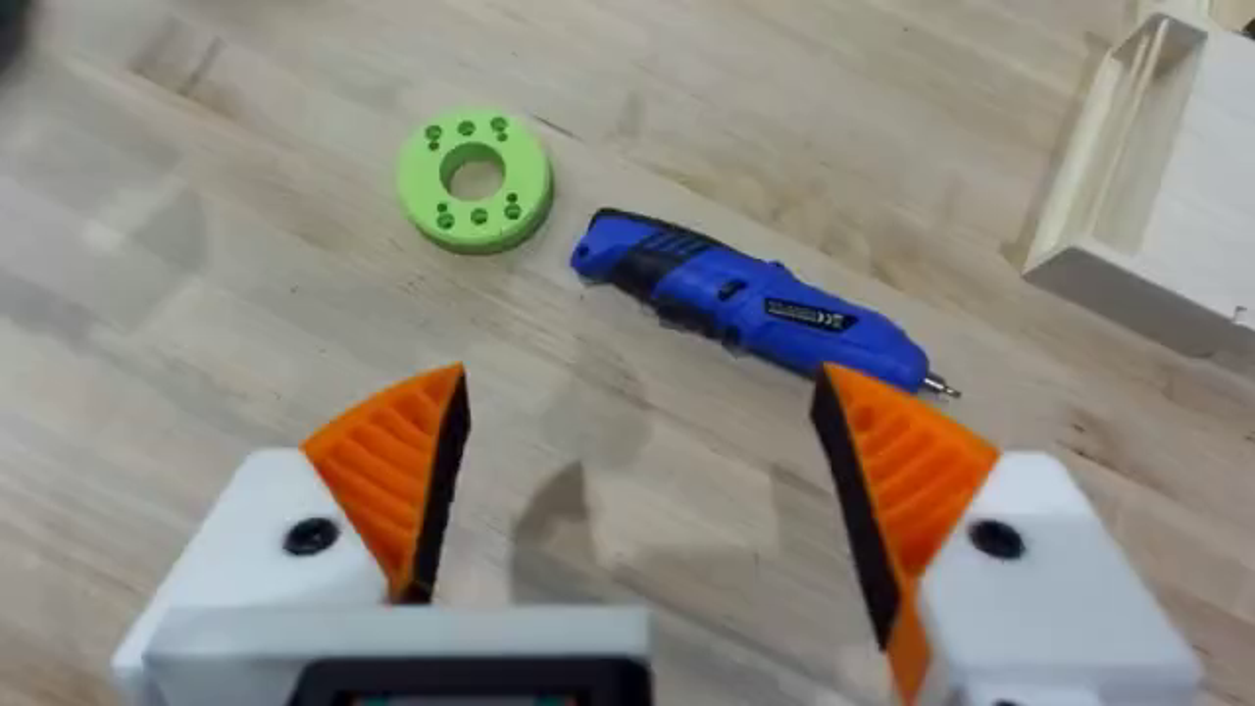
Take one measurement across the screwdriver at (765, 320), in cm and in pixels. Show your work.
Actual size ≈ 5.2 cm
Opposite edges: (752, 356), (786, 268)
Apparent size = √((786 − 752)² + (356 − 268)²) = 94 px
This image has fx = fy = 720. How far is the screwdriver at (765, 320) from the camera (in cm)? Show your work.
Depth = focal length × actual size ÷ apparent size = 720 × 5.2 ÷ 94 = 39.8 cm
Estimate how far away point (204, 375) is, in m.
0.40
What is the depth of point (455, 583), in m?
0.38
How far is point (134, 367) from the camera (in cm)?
39.9
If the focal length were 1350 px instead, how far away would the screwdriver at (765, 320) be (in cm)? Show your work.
Depth = focal length × actual size ÷ apparent size = 1350 × 5.2 ÷ 94 = 74.7 cm
